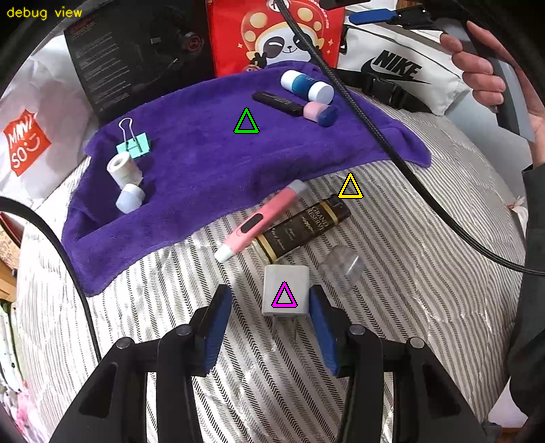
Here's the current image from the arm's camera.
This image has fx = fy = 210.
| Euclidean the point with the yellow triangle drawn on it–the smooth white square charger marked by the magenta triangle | 12.0 cm |
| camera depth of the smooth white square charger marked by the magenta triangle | 11.7 cm |
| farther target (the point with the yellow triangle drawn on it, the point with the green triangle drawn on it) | the point with the green triangle drawn on it |
